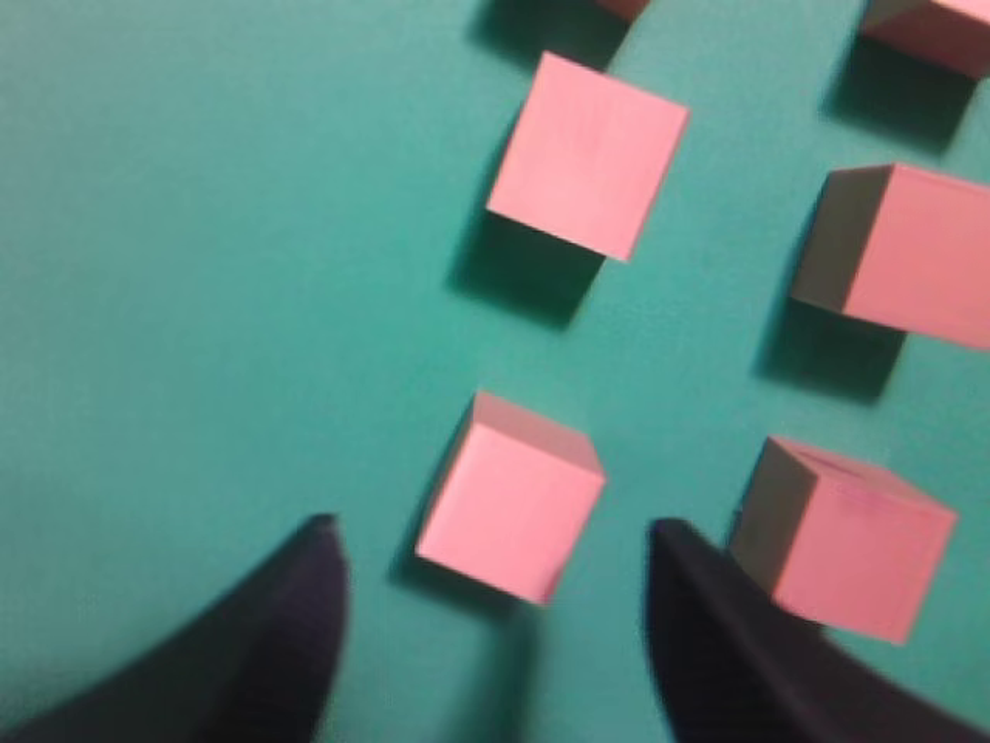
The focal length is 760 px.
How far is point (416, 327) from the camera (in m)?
0.175
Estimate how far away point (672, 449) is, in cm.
18.1
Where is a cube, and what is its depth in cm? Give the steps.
Pixel: (593, 143)
Endpoints: (556, 235), (617, 81)
Span in pixels = √((617 - 556)² + (235 - 81)²) = 166 px
True span ≈ 2.9 cm
Depth = focal length · true span / span in pixels = 760 · 2.9 / 166 = 13.3 cm
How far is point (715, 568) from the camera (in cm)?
9.7
